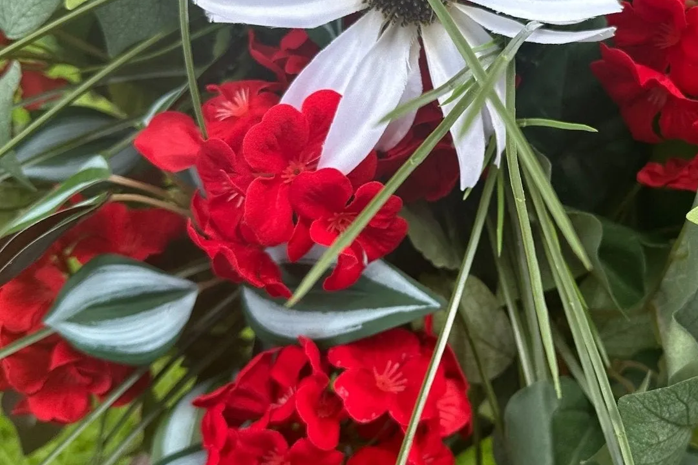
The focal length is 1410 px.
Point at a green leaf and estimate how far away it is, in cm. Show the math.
Position in the image: (342, 310)
Opposite edges: (249, 323), (434, 297)
Apparent size = sqrt((434 - 249)^2 + (323 - 297)^2) = 187 px
True size ≈ 5.5 cm
Distance from the camera = focal length * true size / apparent size = 1410 * 5.5 / 187 = 41.5 cm
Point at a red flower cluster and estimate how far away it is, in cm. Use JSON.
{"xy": [328, 462], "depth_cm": 41.9}
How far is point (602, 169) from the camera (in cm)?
48.4
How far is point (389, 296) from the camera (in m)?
0.41
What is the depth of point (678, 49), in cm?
42.0
